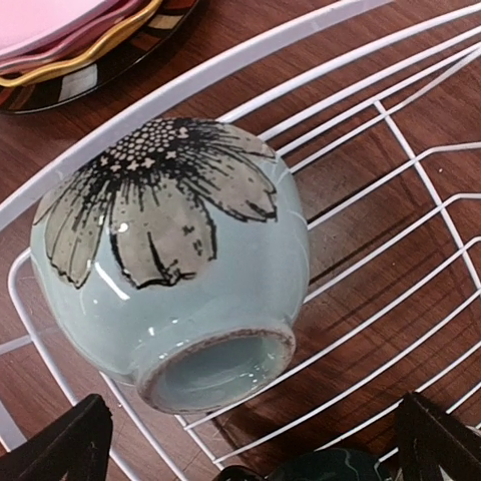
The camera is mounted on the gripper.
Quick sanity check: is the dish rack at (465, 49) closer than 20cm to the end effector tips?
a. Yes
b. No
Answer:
b.
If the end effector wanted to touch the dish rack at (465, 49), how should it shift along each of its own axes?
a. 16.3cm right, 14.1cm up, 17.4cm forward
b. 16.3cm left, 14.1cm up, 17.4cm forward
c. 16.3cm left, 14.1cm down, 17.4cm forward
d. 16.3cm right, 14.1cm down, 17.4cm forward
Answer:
a.
